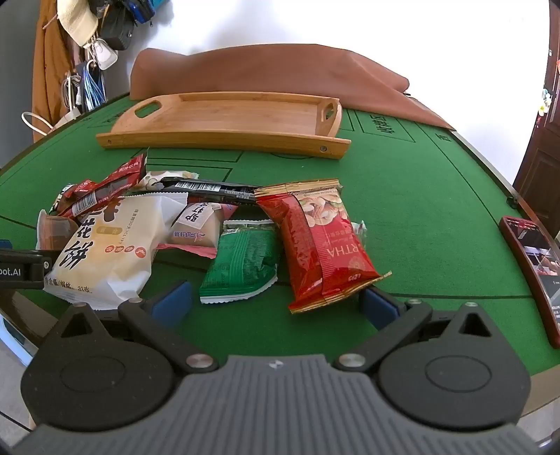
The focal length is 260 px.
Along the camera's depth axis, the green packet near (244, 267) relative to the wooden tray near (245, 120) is closer.
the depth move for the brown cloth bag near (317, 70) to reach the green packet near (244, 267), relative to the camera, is closer
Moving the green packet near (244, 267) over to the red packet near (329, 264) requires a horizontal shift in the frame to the right.
